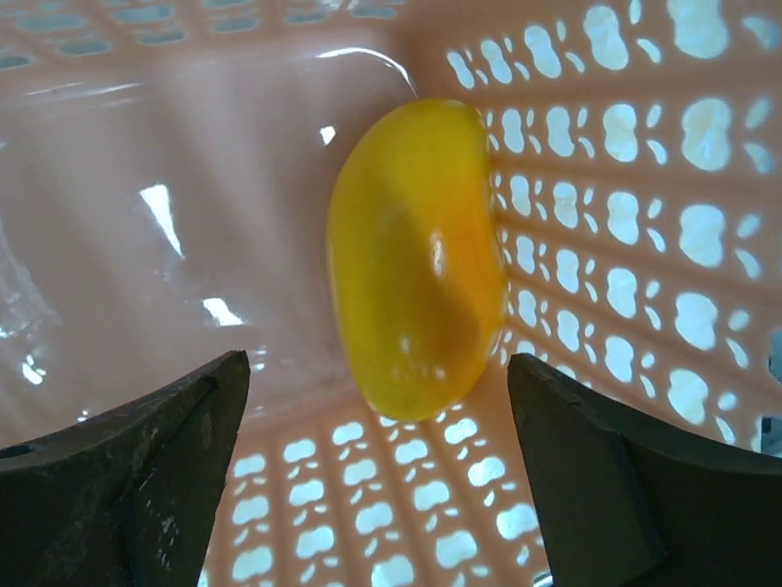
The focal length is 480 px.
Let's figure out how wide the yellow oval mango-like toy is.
6.1 cm

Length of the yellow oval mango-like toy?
11.2 cm

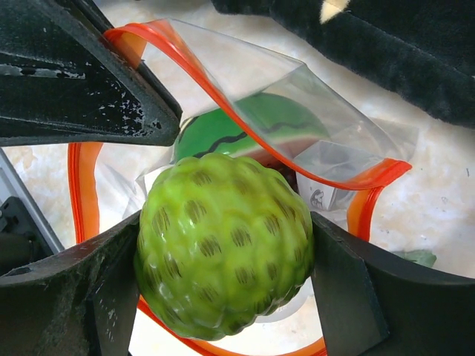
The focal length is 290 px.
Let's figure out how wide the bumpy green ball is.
7.0 cm

